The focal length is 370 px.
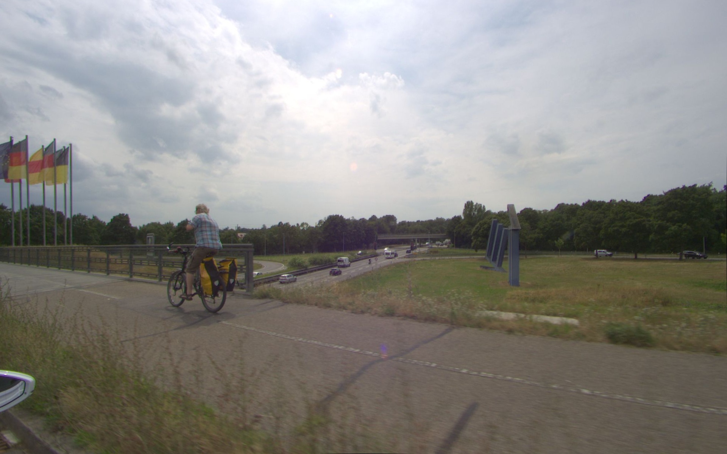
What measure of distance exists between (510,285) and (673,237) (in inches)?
1611

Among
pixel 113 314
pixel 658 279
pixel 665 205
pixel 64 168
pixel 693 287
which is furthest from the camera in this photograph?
pixel 665 205

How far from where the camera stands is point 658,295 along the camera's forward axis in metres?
32.4

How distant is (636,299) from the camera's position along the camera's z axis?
1345 inches

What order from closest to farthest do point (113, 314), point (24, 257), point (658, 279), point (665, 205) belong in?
1. point (113, 314)
2. point (24, 257)
3. point (658, 279)
4. point (665, 205)

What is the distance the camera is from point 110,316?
6672 millimetres

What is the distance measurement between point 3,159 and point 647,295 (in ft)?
311

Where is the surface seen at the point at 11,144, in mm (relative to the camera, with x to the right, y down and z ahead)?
(-61591, -15096, 65038)

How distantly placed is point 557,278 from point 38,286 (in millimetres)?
78482

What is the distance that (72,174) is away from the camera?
70131 mm

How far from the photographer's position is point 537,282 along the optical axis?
69311 millimetres

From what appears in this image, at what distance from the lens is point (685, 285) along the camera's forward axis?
151ft

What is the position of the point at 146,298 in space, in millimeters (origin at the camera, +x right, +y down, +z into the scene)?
(-4785, 1372, 8184)

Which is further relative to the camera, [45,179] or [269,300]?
[45,179]

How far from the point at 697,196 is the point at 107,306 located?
101162mm

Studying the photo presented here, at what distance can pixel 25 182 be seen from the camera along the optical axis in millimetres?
68724

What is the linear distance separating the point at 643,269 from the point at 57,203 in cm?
10809

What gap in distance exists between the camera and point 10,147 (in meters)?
65.0

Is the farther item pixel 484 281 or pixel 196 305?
pixel 484 281

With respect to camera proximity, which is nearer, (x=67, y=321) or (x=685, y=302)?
(x=67, y=321)

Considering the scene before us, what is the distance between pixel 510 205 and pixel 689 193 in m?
40.6

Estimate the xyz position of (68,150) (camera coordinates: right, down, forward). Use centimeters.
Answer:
(-5538, -1499, 6964)

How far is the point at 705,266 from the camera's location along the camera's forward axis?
210 feet
